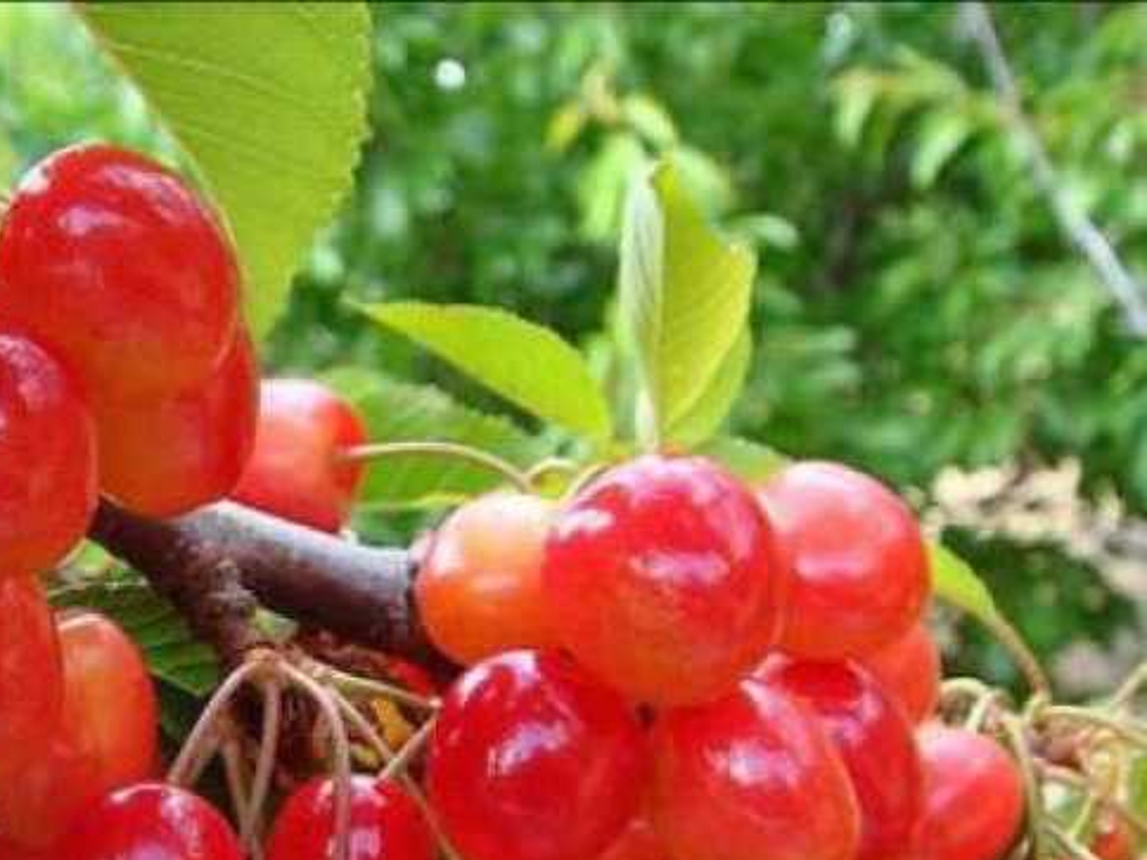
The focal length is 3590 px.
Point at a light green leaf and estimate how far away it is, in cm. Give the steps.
Pixel: (505, 361)
Opposite edges: (361, 304), (612, 415)
Size in pixels = sqrt((612 - 361)^2 + (415 - 304)^2) = 274 px
Physical size: about 3.3 cm
Depth = focal length * physical size / size in pixels = 3590 * 3.3 / 274 = 43.2 cm
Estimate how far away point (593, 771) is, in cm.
33.6
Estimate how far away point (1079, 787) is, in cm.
42.0
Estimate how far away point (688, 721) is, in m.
0.345
